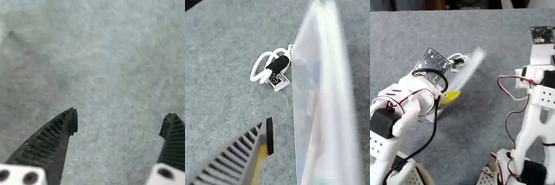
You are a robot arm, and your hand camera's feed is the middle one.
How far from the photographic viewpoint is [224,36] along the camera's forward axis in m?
0.407

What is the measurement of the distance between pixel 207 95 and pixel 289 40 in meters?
0.148

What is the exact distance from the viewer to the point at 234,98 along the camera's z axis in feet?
1.153

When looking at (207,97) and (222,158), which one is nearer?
(222,158)

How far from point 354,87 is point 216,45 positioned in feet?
0.751

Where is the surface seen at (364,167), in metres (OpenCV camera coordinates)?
(0.098, 0.084, 0.276)

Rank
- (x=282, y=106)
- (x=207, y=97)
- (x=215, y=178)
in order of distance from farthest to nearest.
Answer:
(x=207, y=97) → (x=282, y=106) → (x=215, y=178)

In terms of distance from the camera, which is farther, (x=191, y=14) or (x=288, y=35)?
(x=191, y=14)

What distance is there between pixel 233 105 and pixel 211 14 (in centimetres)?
19.0

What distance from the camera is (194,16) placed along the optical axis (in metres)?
0.443

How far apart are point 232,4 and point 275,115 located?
231mm

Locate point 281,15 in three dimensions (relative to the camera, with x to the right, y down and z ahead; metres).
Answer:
(0.006, -0.127, 0.400)

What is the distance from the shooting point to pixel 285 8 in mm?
405

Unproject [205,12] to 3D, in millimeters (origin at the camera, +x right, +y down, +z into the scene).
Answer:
(-129, -145, 443)

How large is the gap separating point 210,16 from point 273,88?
0.193 m

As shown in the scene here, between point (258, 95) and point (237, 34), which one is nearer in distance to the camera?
point (258, 95)

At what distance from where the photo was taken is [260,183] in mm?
294

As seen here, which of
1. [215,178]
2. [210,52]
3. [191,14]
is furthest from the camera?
[191,14]

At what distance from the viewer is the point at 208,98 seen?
0.361 m

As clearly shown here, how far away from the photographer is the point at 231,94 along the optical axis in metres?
0.356

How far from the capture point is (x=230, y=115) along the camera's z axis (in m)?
0.342

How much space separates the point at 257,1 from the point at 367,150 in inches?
11.86

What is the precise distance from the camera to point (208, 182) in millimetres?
86
